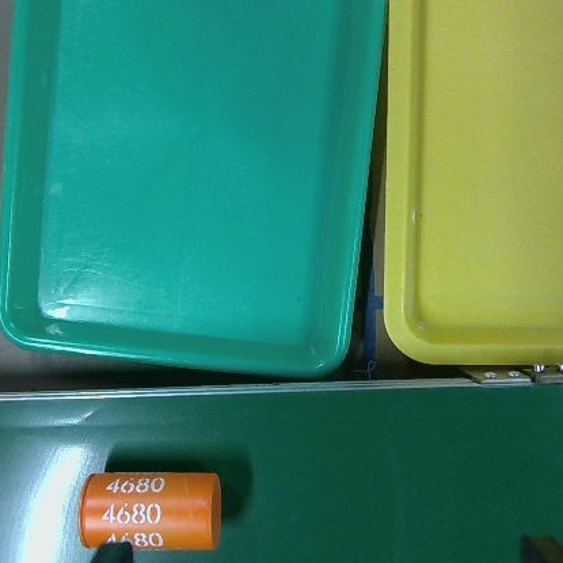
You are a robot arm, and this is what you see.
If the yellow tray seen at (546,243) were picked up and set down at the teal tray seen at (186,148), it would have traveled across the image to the left.
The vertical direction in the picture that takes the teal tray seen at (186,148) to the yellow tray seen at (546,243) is down.
